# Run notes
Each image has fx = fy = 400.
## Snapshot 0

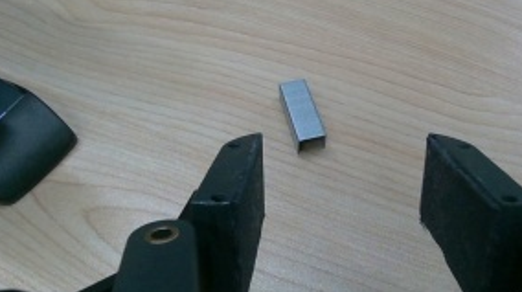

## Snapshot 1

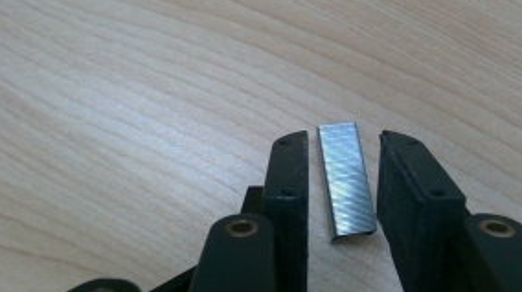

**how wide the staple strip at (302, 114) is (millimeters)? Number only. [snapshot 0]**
13

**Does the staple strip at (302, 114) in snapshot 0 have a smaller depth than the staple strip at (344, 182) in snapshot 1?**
no

